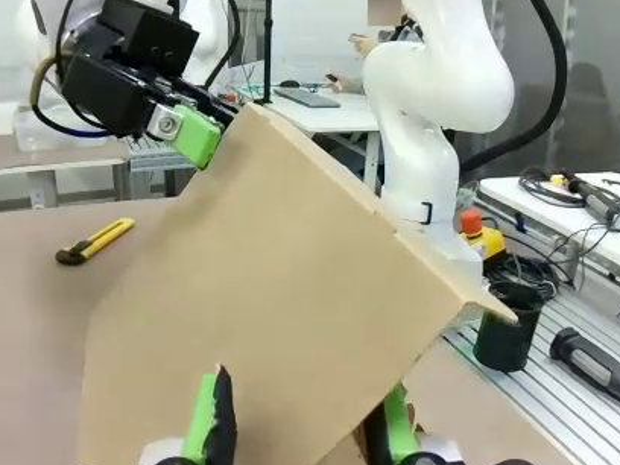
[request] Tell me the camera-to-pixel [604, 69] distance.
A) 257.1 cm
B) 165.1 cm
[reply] A) 257.1 cm
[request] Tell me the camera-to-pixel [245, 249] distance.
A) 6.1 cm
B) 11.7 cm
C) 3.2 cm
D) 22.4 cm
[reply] D) 22.4 cm
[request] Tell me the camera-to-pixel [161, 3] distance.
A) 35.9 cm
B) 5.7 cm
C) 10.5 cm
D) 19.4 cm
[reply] A) 35.9 cm
